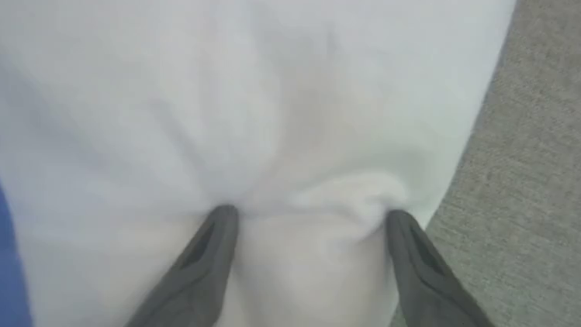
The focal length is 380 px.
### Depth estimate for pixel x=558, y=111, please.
Maybe 3.9 in.

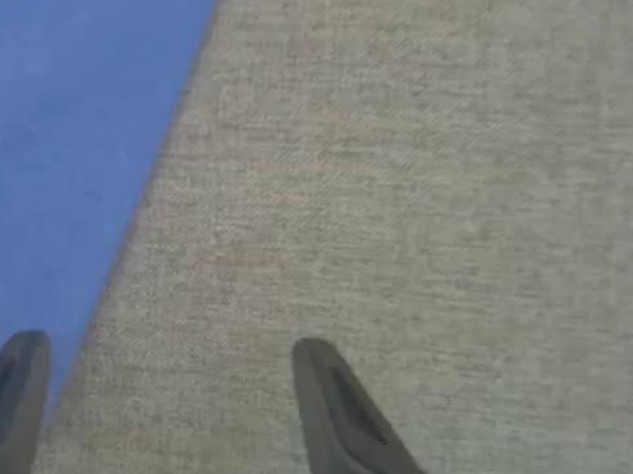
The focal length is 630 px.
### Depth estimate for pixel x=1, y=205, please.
Maybe 5.1 in.

